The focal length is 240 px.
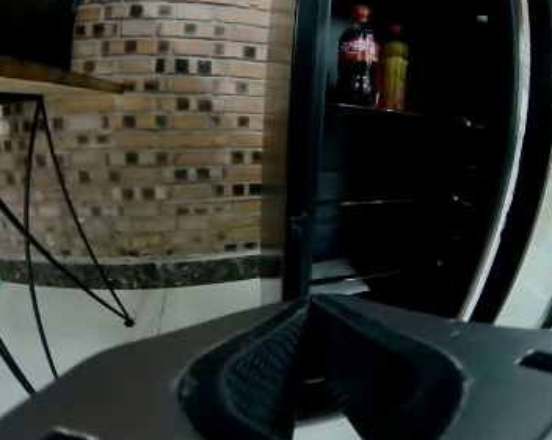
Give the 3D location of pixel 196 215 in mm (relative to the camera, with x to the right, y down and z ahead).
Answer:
(-305, -14, 907)

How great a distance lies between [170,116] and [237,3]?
1.575ft

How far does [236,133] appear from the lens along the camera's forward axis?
0.824 m

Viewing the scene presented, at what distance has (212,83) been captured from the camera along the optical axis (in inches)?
29.02

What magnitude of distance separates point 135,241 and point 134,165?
303 mm

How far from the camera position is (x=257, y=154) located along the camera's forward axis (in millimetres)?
864

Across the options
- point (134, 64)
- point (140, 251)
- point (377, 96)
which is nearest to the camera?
point (377, 96)

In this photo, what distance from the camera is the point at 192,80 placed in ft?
2.364

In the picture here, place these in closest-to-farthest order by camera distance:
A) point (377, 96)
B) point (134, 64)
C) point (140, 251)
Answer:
point (377, 96), point (134, 64), point (140, 251)

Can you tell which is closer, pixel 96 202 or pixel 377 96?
pixel 377 96

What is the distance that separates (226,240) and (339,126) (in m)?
0.632

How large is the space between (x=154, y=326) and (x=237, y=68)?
0.946 metres

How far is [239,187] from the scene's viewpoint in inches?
35.63

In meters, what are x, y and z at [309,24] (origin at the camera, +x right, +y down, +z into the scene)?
(0.030, -0.195, 0.185)

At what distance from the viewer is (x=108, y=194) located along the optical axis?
81.6 centimetres

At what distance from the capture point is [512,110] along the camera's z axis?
249mm

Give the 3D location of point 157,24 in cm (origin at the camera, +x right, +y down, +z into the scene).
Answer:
(-43.8, -65.7, 61.7)

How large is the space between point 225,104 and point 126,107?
0.356 meters

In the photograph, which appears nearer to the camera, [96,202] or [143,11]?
[143,11]

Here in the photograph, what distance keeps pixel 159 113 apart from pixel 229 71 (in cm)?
29.2

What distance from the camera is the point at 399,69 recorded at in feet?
1.284

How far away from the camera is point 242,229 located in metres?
0.963
